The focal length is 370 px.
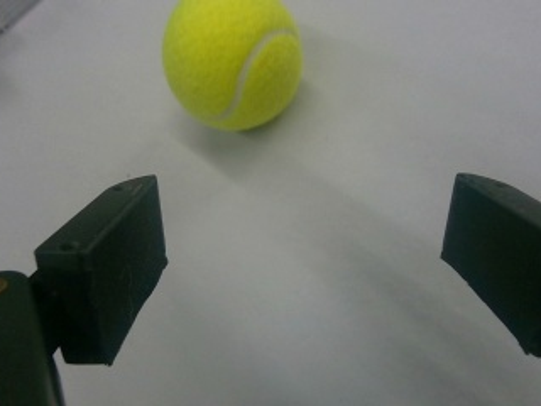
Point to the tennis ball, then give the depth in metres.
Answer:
(232, 63), 0.147 metres

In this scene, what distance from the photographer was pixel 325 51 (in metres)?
0.20

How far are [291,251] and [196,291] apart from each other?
0.152ft

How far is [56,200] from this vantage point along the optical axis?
0.22m

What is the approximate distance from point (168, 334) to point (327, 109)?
0.431 feet

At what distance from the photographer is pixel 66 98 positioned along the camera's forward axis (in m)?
0.26

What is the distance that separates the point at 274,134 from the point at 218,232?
0.191 feet

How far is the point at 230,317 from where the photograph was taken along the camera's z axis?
15.6 cm

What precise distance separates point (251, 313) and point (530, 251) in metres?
0.11

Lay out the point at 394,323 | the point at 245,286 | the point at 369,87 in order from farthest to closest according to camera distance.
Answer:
1. the point at 369,87
2. the point at 245,286
3. the point at 394,323

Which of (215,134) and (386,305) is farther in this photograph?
(215,134)

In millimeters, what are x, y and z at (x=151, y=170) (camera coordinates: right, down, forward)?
(-66, -18, 204)

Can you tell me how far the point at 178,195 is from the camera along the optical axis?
0.19 m

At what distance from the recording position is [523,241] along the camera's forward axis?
7.3 centimetres

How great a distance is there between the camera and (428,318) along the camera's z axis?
5.29 inches

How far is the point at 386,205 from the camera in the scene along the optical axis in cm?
15.7

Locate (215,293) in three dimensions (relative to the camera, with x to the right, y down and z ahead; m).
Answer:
(-0.024, 0.040, 0.162)

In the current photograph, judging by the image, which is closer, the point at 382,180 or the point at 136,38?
the point at 382,180
